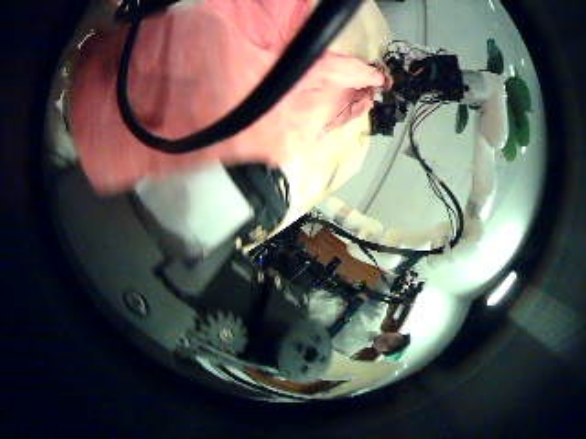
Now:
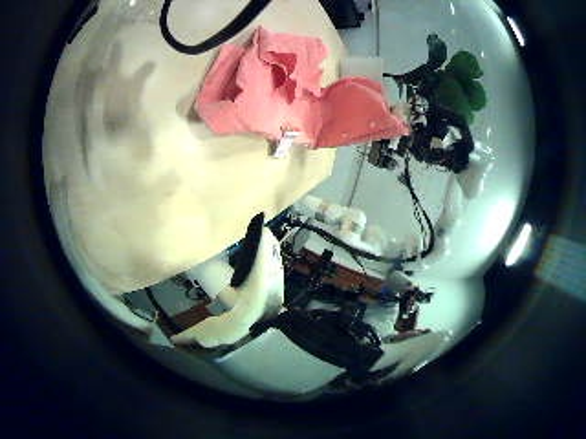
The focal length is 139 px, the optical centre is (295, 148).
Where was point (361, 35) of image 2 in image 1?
[406, 11]
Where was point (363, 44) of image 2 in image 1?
[408, 21]
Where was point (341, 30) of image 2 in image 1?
[382, 3]
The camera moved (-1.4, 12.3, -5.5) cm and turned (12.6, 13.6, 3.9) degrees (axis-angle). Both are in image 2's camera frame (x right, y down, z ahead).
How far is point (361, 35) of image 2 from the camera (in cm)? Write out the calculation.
Same point in image 1: (406, 11)
Lens distortion: too large to triangulate
Depth by eye ≈ 104.7 cm
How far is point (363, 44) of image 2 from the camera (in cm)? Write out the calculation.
Same point in image 1: (408, 21)
Lens distortion: too large to triangulate
Depth by eye ≈ 106.3 cm
